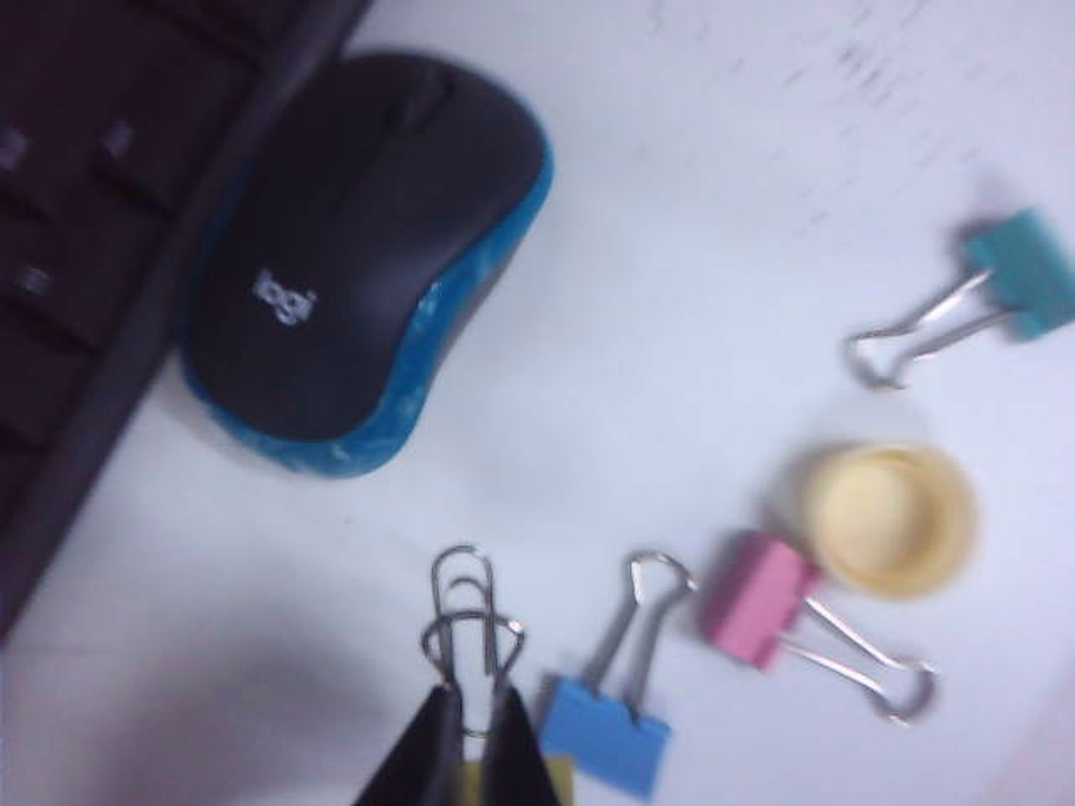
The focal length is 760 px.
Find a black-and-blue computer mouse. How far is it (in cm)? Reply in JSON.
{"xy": [361, 262], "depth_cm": 14.1}
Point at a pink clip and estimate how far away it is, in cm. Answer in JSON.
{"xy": [760, 598], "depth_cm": 15.5}
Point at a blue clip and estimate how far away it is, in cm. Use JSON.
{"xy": [605, 732], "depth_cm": 15.7}
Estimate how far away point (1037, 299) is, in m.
0.160
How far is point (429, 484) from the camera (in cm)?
17.2
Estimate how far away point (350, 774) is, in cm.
16.7
